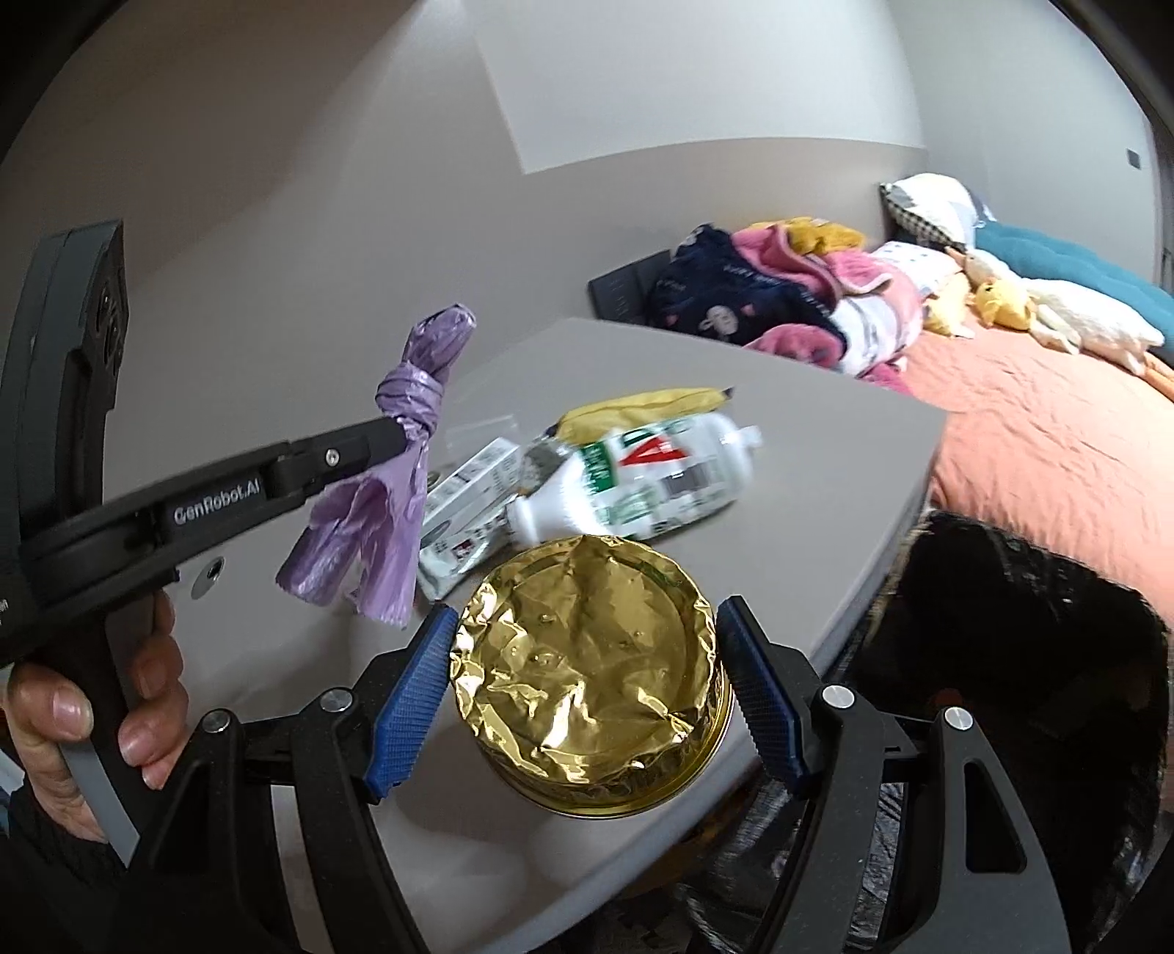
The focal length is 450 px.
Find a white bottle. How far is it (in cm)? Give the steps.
Position in the image: (646, 481)
Endpoints: (508, 517), (751, 455)
Apparent size = sqrt((751 - 508)**2 + (517 - 455)**2) = 251 px
Real size ~ 14.3 cm
Depth = focal length * real size / apparent size = 450 * 14.3 / 251 = 25.6 cm
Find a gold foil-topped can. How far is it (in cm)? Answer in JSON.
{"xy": [588, 680], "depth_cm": 10.0}
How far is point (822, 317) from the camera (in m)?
0.48
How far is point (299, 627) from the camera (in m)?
0.29
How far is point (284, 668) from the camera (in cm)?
25.8
